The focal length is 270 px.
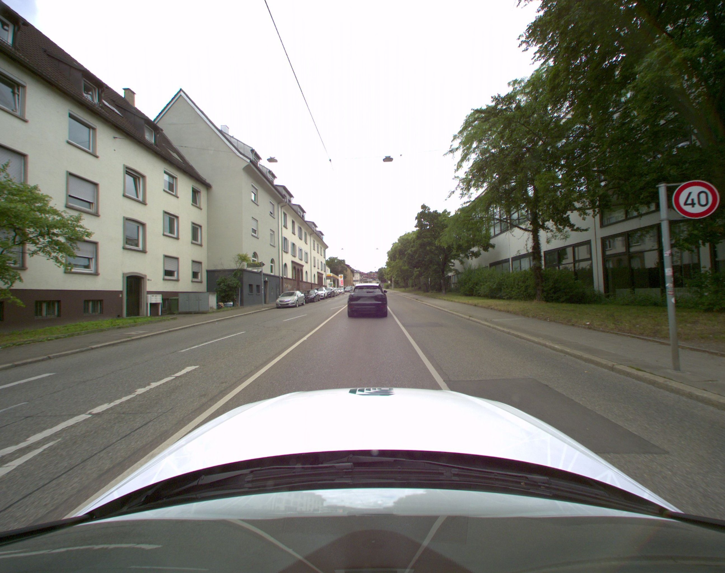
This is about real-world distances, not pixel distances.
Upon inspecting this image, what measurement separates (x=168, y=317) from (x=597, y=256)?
23460 millimetres

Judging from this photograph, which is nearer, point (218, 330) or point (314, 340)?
point (314, 340)

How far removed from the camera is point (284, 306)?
22.0m

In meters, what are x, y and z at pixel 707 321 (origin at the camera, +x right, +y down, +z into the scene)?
(8.23, 0.89, 6.57)

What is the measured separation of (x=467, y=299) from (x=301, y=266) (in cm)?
2705

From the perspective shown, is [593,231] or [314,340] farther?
[593,231]

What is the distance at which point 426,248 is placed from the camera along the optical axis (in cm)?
3068

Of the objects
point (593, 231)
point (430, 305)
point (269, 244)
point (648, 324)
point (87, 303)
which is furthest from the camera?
point (269, 244)

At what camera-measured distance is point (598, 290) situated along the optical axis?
48.3 ft

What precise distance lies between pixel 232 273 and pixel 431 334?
18255mm

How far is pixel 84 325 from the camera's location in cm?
1138

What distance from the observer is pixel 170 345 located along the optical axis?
804 cm

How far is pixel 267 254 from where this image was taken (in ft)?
90.6

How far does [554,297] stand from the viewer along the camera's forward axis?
14.3 metres

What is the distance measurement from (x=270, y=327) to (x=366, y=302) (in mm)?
4276

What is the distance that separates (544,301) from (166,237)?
23.4 metres

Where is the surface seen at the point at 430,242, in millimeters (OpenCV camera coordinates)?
(6159, -4076, 26481)

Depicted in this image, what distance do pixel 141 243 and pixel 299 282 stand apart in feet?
77.0

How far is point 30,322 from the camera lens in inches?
424

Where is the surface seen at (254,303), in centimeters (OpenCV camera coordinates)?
(-1006, 164, 2410)

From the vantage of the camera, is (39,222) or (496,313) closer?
(39,222)

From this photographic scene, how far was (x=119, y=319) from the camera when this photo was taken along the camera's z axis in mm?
13710

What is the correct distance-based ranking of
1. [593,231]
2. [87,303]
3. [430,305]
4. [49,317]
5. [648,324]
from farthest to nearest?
[430,305] → [593,231] → [87,303] → [49,317] → [648,324]
